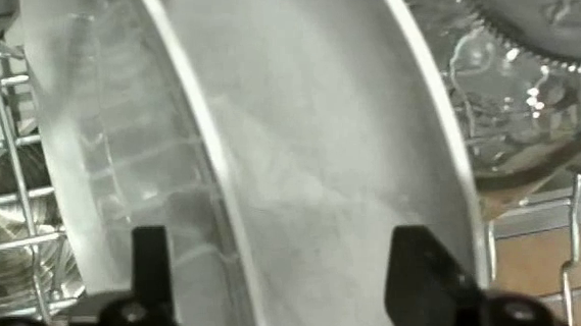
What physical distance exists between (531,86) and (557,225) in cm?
19.9

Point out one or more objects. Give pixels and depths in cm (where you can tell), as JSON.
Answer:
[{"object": "glossy plate", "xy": [115, 141]}, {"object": "wider dish", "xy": [309, 88], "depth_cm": 22.0}, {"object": "upturned glass", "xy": [544, 29]}]

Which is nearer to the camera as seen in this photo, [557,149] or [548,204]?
[557,149]

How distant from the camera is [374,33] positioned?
182 mm

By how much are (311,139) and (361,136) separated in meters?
0.03

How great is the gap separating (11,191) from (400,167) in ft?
0.71

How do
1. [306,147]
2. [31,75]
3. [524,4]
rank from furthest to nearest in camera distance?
1. [31,75]
2. [306,147]
3. [524,4]

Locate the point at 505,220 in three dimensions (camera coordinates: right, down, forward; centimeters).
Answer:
(10.2, 2.9, 38.9)

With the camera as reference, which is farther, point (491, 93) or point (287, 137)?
point (287, 137)

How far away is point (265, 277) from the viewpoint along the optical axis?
0.27m

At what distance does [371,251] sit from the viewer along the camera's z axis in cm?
21.7

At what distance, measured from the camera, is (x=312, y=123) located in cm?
22.3

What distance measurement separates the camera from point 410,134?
0.602 ft

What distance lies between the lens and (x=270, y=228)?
26.4 cm

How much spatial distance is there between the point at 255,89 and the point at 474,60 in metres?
0.07

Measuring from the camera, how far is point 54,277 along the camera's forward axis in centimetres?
34.0

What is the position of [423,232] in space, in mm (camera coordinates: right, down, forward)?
(27, 15, 165)

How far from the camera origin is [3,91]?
0.33 m
